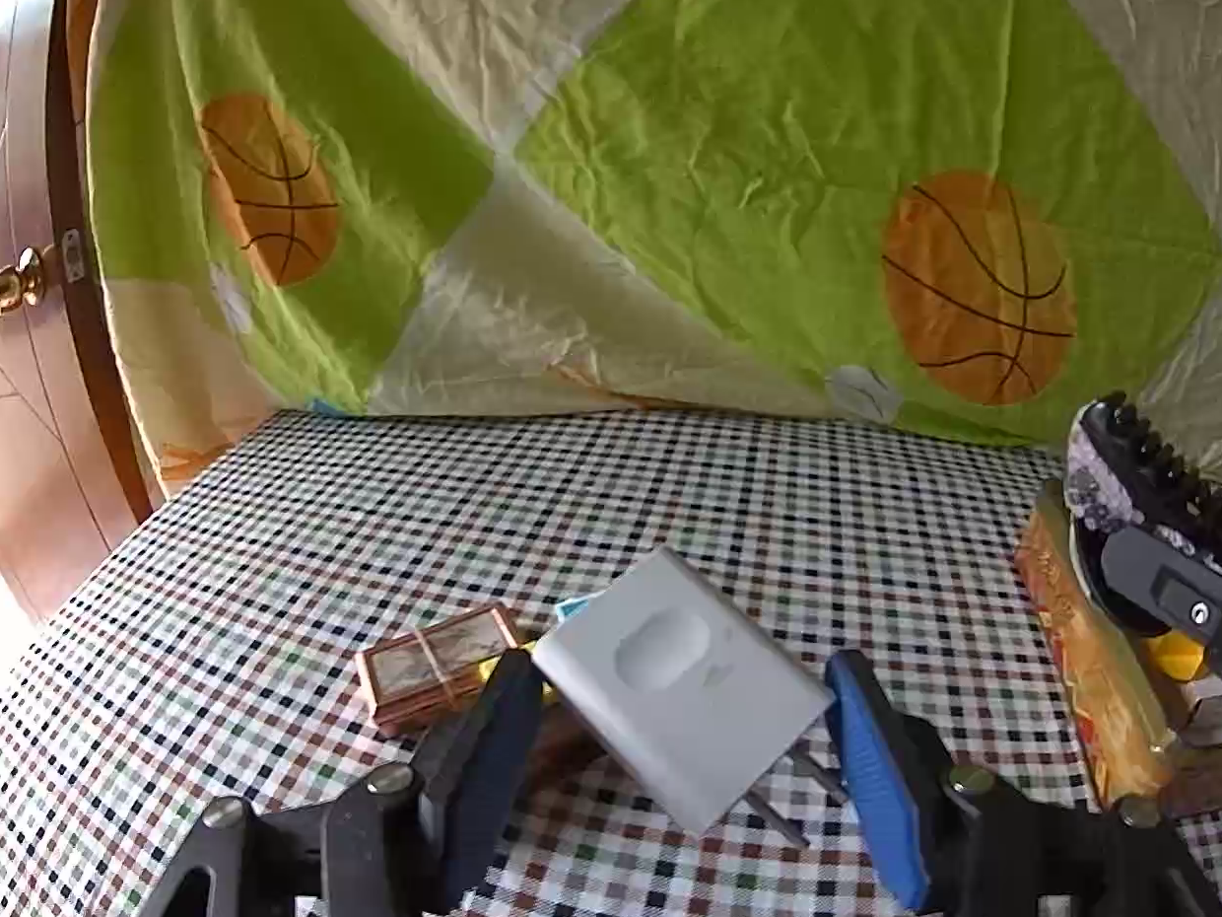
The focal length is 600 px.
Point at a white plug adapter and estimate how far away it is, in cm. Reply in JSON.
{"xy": [684, 682], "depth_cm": 10.6}
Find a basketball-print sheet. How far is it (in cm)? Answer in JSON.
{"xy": [699, 130], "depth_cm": 30.6}
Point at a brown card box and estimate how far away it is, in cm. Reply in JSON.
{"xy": [433, 668], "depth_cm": 22.6}
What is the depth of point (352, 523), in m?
0.332
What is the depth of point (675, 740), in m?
0.100
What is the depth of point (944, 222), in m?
0.323
